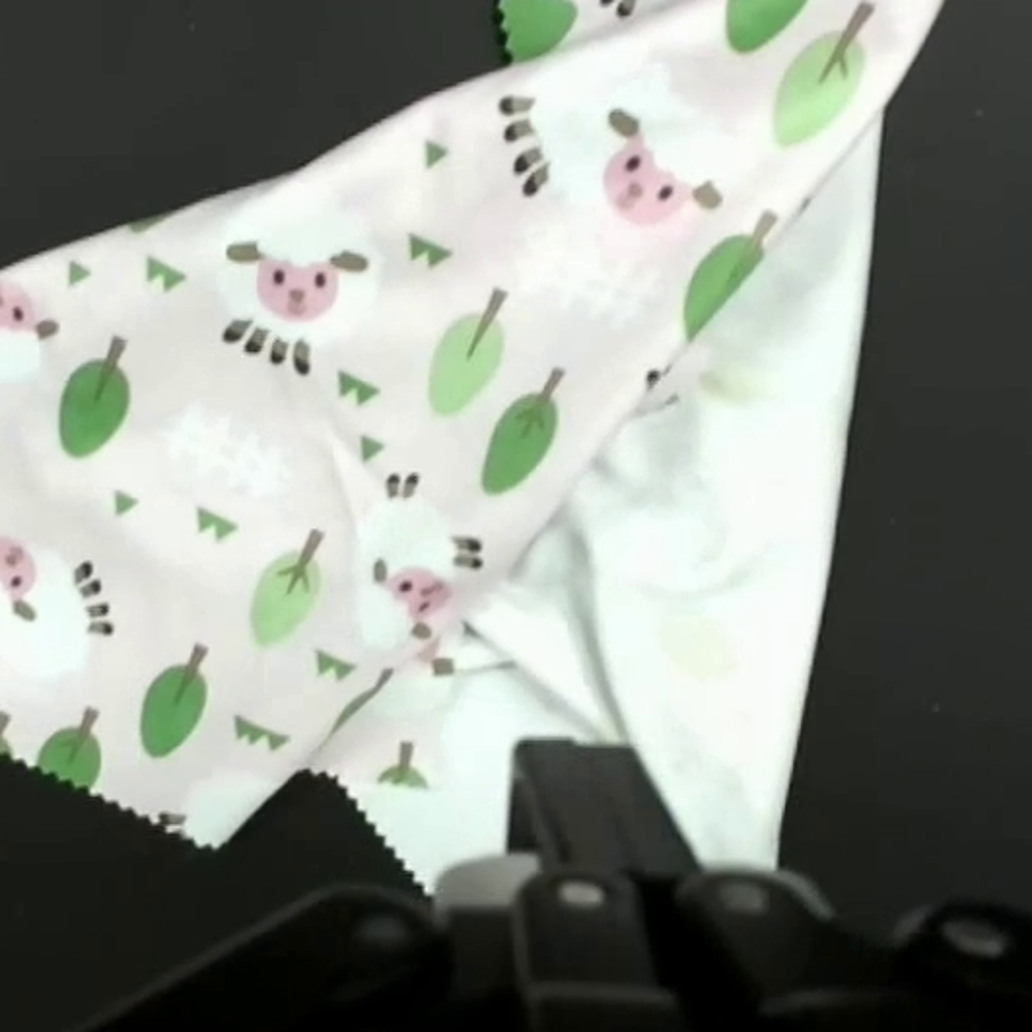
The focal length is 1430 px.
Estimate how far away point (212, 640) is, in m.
0.282
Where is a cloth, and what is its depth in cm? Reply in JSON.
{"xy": [115, 535], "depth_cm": 27.8}
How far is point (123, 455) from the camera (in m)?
0.274
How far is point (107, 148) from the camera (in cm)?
27.0
